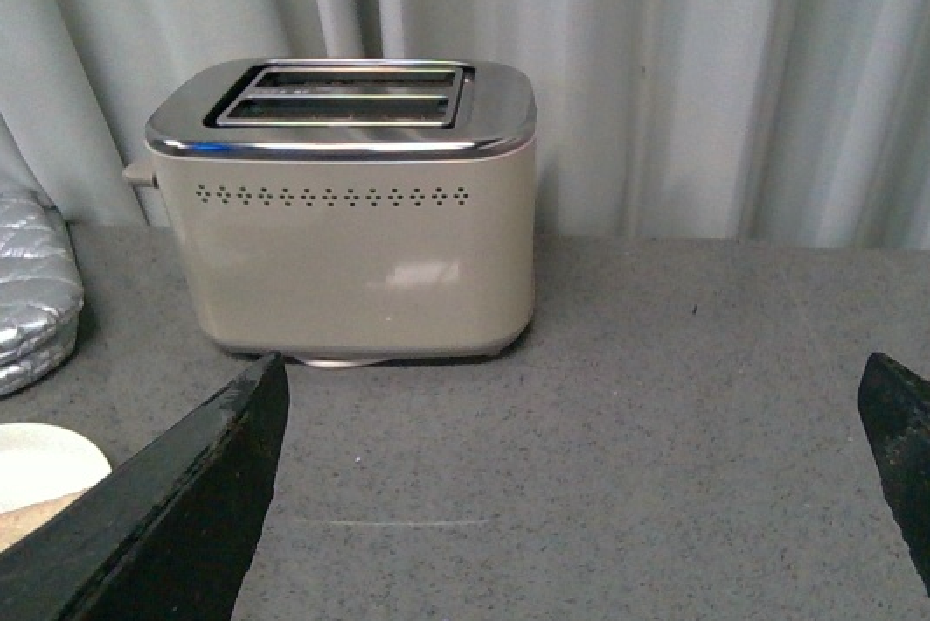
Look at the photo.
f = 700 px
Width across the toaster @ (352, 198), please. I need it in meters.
roughly 0.238 meters
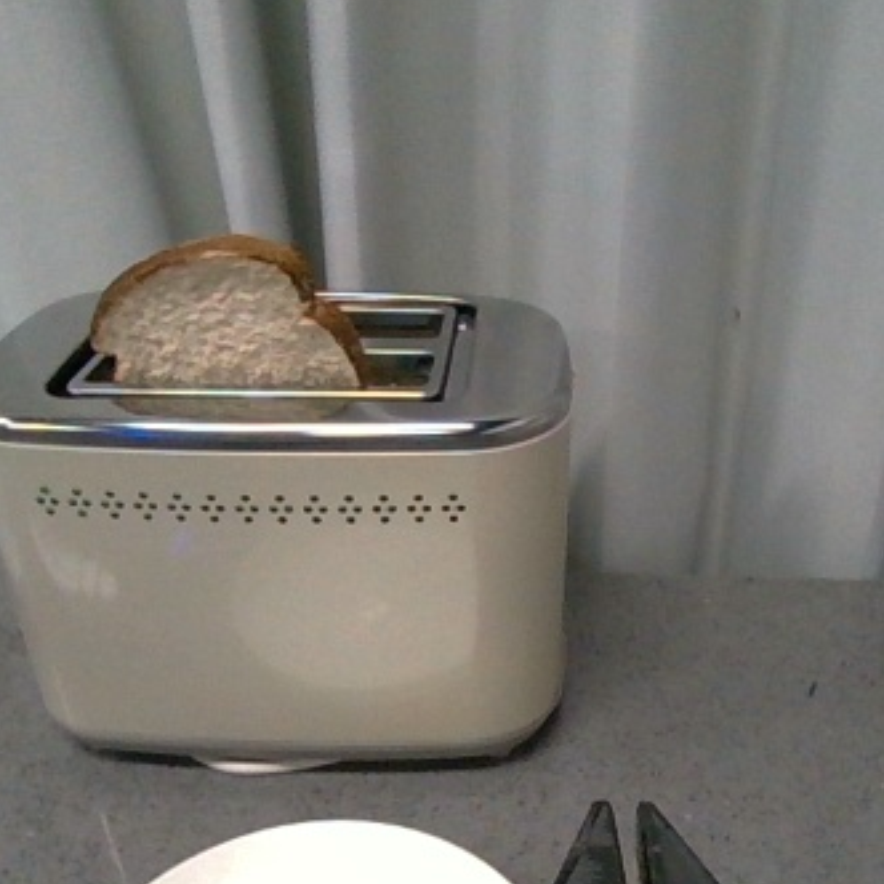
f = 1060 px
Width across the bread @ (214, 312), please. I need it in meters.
roughly 0.060 meters
